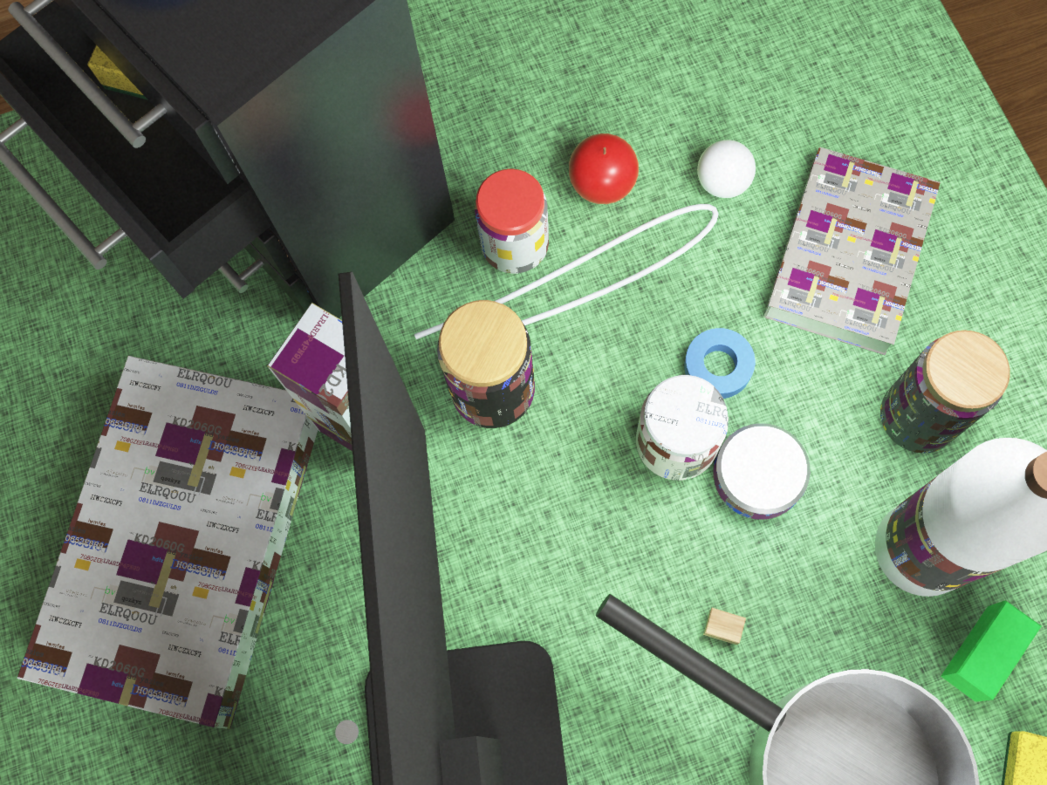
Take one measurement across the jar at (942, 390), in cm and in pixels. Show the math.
Actual span ≈ 7.0 cm
Opposite edges: (914, 361), (974, 422)
Span in the image = √((974 − 914)² + (422 − 361)²) = 86 px
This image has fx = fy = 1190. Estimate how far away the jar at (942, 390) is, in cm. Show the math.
Distance from the camera = focal length × actual span ÷ span in the image = 1190 × 7.0 ÷ 86 = 96.9 cm
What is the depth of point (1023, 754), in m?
1.003
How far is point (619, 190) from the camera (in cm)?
115.5
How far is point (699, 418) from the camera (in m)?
1.029
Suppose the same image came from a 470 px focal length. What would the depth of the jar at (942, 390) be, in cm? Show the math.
Distance from the camera = focal length × actual span ÷ span in the image = 470 × 7.0 ÷ 86 = 38.3 cm
